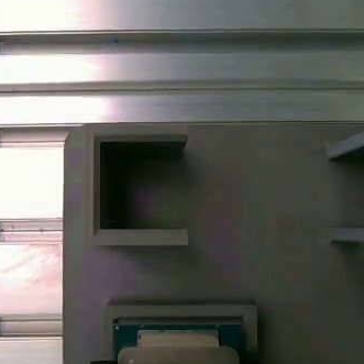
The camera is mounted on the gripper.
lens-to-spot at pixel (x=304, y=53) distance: 19 cm.
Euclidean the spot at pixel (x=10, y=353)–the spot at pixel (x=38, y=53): 13 cm.
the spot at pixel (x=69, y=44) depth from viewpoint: 19 cm.
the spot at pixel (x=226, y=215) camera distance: 18 cm.
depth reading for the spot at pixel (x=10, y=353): 17 cm.
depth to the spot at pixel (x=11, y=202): 18 cm.
